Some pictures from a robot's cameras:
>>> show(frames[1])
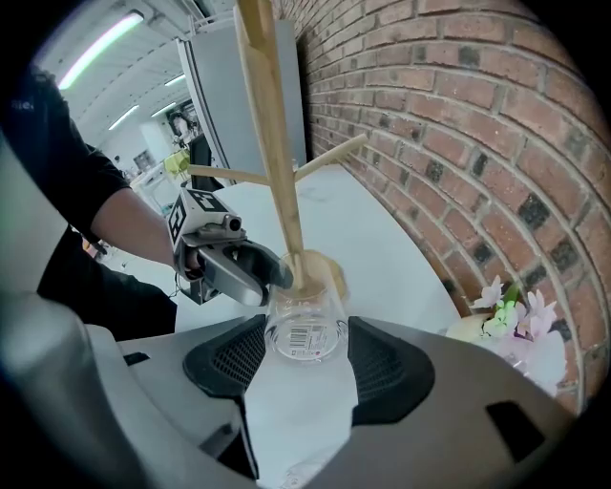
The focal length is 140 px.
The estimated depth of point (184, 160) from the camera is 218.7 cm.
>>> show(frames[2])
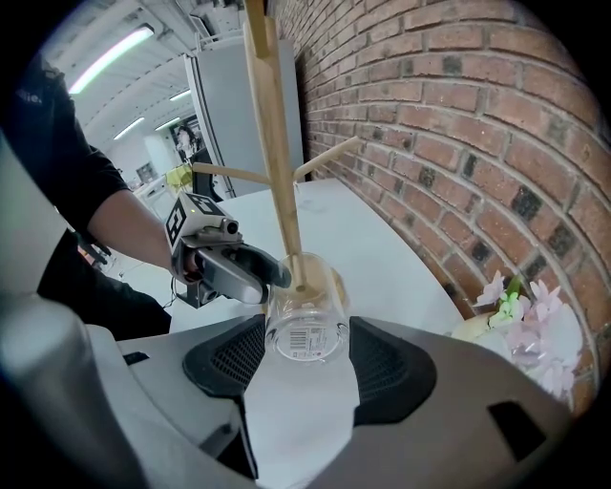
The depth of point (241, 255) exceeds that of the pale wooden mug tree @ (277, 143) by 11.2 cm.
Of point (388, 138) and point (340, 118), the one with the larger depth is point (340, 118).
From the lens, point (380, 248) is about 33.8 cm away.
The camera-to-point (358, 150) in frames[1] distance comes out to 44.5 cm.
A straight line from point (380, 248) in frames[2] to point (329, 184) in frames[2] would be 40.0 cm long.
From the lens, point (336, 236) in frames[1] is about 35.5 cm away.
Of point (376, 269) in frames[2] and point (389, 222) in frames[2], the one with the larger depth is point (389, 222) in frames[2].
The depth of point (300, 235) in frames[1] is 15.9 cm.
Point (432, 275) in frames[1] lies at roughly 26.4 cm from the camera.
